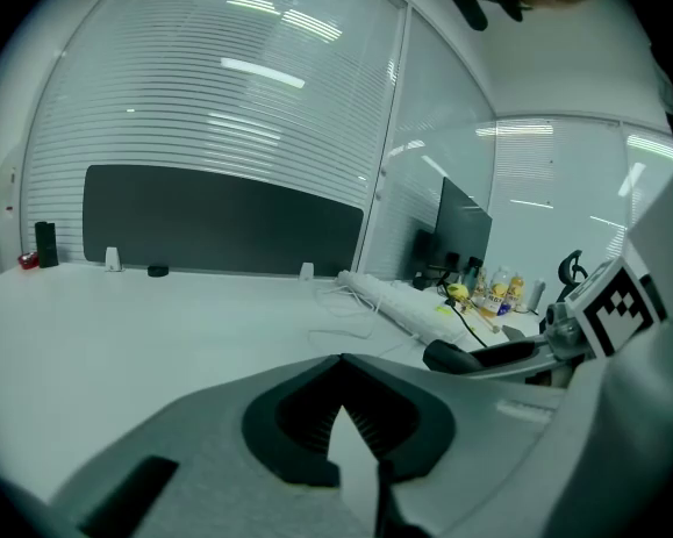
How far from pixel (409, 263) is pixel (296, 232), in meters? Roughly is fine. Return JSON.
Answer:
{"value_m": 0.53}
Depth of pixel (271, 272) from the viewer, in meters? Roughly is fine. Return JSON.
Answer:
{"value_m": 0.47}
Tell me the distance from the camera to pixel (409, 263). Answer in meters. Roughly is fine. Return JSON.
Answer:
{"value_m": 0.76}
